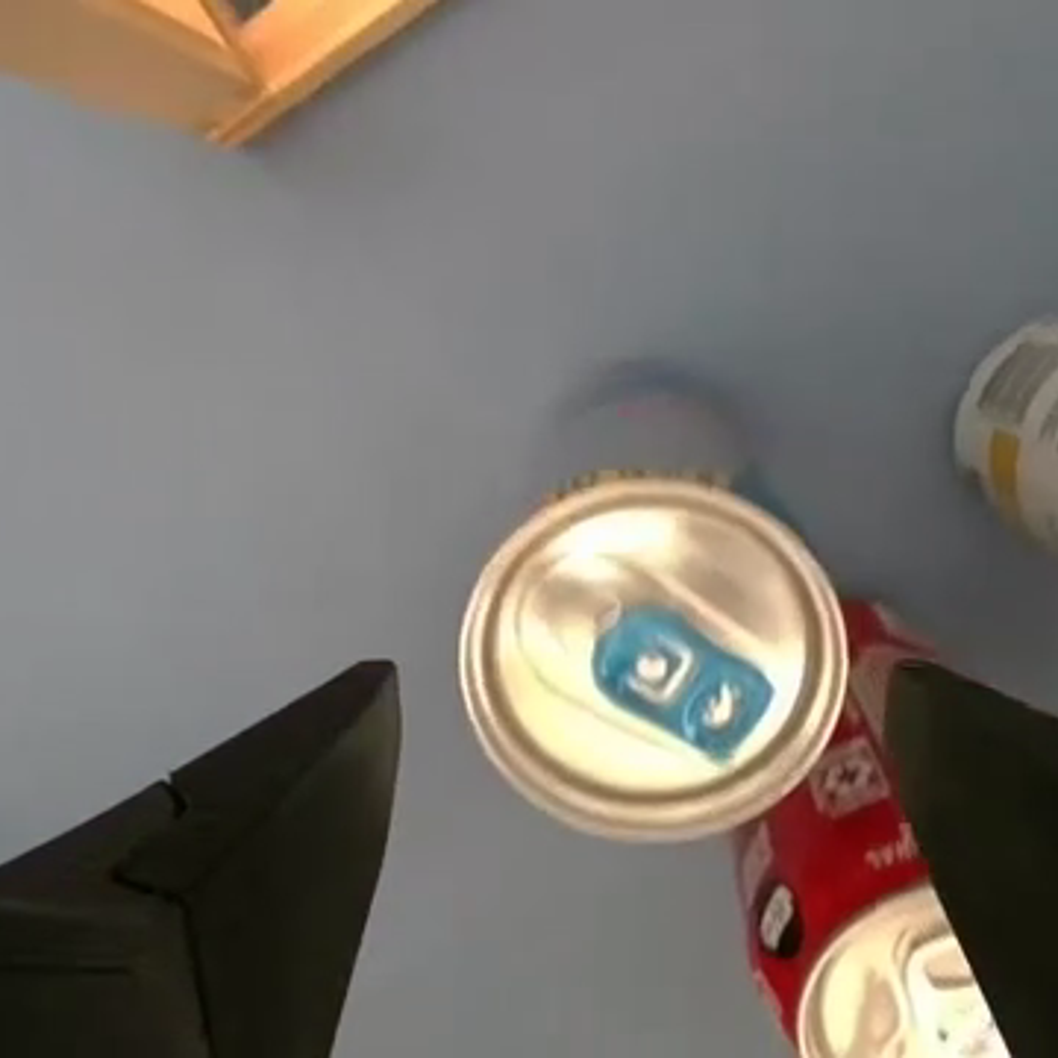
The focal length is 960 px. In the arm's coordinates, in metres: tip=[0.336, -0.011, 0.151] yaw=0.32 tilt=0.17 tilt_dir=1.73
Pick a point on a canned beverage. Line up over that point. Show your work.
Canned beverage: at (653, 659)
Spot straight below the gripper: (625, 650)
Error right in the image ≈ 0.004 m
Error up in the image ≈ -0.001 m
Image right, in the arm's axes = (cos(yaw), sin(yaw)) = (cos(0.32), sin(0.32)) = (0.949, 0.315)
Image up, in the arm's axes = (-sin(yaw), cos(yaw)) = (-0.315, 0.949)
Move = error right * image right + error up * image up = 0.004 * (0.949, 0.315) + (-0.001) * (-0.315, 0.949) = (0.004, 0.000) m
Target = tip + move = (0.336, -0.011) + (0.004, 0.000) = (0.340, -0.011) m
Length of the move = sqrt(0.004^2 + 0.000^2) = 0.004 m
Lined up already (within 0.02 m)? 0.004 < 0.02, so yes
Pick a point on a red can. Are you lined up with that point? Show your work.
Red can: at (856, 956)
Spot straight below the gripper: (625, 650)
Error right in the image ≈ 0.040 m
Error up in the image ≈ -0.055 m
Image right, in the arm's axes = (cos(yaw), sin(yaw)) = (cos(0.32), sin(0.32)) = (0.949, 0.315)
Image up, in the arm's axes = (-sin(yaw), cos(yaw)) = (-0.315, 0.949)
Move = error right * image right + error up * image up = 0.040 * (0.949, 0.315) + (-0.055) * (-0.315, 0.949) = (0.055, -0.040) m
Target = tip + move = (0.336, -0.011) + (0.055, -0.040) = (0.391, -0.051) m
Length of the move = sqrt(0.055^2 + (-0.040)^2) = 0.068 m
Lined up (within 0.02 m)? 0.068 >= 0.02, so no
